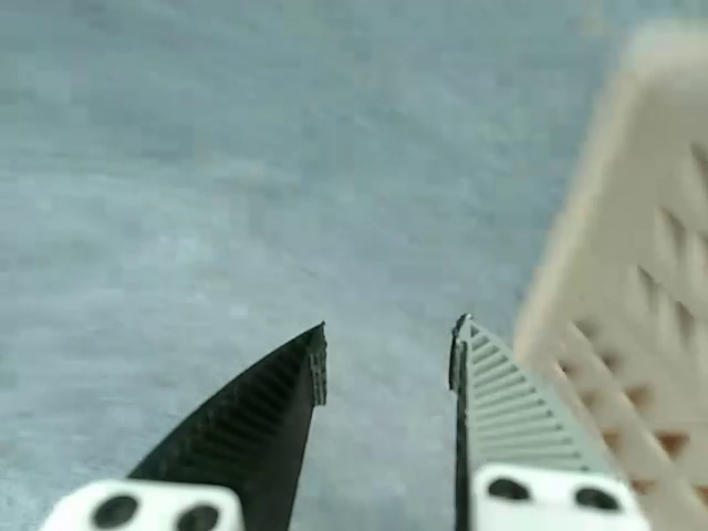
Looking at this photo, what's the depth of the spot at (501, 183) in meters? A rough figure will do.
Roughly 0.17 meters.
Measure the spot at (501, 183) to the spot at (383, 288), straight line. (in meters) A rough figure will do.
It comes to 0.06 meters.
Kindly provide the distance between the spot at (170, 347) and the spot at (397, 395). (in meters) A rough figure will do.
approx 0.10 meters
